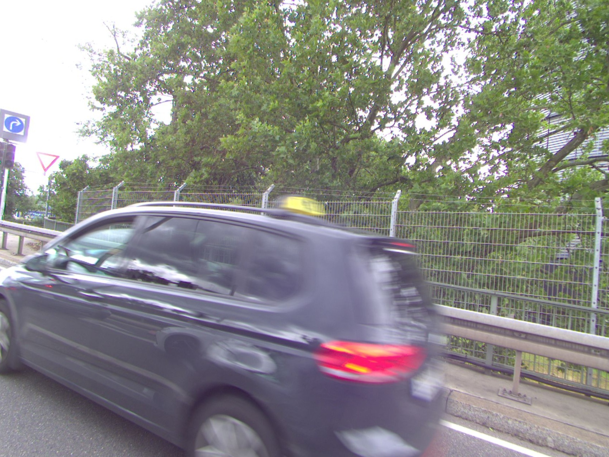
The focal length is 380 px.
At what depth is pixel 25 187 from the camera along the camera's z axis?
4480 cm

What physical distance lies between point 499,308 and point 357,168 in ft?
14.7

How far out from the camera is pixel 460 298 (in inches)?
77.9

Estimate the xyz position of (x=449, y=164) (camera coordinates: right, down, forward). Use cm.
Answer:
(261, -110, 677)

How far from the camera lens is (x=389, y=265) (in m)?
1.81

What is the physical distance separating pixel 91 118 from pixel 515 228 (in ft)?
69.9

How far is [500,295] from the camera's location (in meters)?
4.69

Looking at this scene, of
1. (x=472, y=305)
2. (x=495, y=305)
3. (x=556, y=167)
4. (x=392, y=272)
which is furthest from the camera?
(x=556, y=167)

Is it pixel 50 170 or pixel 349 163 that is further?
pixel 50 170

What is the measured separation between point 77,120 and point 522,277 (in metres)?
21.3

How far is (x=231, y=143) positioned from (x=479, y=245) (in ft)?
17.9

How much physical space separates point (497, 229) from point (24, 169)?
53.6 metres

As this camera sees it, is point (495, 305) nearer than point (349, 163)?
Yes

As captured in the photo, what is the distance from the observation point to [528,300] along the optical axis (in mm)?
4520

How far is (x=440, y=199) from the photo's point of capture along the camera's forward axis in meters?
6.75

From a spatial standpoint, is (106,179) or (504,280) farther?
(106,179)

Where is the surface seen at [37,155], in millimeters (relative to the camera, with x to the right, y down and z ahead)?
(-10277, -2695, 14599)

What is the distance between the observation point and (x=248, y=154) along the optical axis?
362 inches

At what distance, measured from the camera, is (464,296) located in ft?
6.70

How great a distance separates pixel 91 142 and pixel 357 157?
19.2 m

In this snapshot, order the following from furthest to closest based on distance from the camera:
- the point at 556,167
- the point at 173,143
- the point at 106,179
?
the point at 106,179 > the point at 173,143 > the point at 556,167

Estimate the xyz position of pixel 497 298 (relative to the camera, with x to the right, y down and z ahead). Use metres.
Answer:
(2.42, 0.84, 4.69)

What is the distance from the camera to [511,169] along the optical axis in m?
9.08
